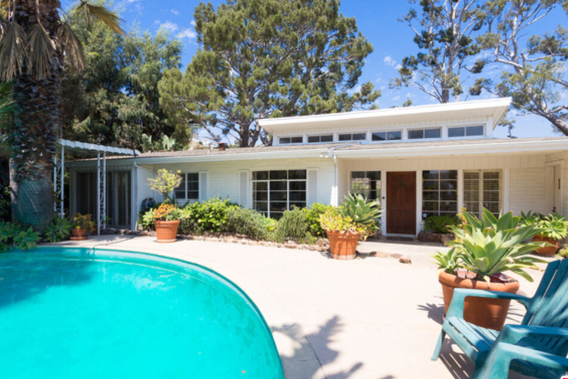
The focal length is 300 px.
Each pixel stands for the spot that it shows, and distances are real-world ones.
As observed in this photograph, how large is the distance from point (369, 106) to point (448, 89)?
7.70 metres

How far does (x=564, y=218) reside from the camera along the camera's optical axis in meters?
7.33

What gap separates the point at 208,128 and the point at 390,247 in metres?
14.8

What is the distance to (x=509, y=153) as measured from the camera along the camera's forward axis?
29.2 ft

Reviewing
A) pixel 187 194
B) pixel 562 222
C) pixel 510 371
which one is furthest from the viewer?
pixel 187 194

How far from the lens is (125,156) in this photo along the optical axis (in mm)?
12795

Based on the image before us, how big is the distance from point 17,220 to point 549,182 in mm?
15041

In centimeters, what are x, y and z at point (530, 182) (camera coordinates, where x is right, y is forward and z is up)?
(753, 908, 19)

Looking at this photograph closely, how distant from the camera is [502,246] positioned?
300cm

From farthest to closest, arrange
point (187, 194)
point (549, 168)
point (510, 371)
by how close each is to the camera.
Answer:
1. point (187, 194)
2. point (549, 168)
3. point (510, 371)

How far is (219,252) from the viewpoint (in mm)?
7322

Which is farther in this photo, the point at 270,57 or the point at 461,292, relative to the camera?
the point at 270,57

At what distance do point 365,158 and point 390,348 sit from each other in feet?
25.9

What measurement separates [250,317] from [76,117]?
774 inches

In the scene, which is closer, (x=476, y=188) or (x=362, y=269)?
(x=362, y=269)

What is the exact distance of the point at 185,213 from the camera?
9.51m

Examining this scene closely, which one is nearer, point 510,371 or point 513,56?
point 510,371

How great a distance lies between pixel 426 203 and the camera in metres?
9.98

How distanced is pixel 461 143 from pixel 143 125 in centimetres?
1862

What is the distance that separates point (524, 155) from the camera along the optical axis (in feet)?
29.4

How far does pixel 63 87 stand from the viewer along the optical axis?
52.7 feet

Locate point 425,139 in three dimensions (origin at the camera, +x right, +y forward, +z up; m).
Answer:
(5.29, 11.15, 1.85)

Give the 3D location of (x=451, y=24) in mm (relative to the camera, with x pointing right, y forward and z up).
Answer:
(13453, 24210, 13305)
